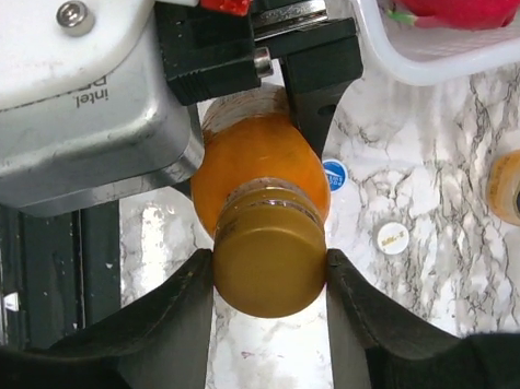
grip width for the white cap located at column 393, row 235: 28 millimeters.
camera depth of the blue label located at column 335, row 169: 351 millimeters.
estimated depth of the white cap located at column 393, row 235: 368 millimeters.
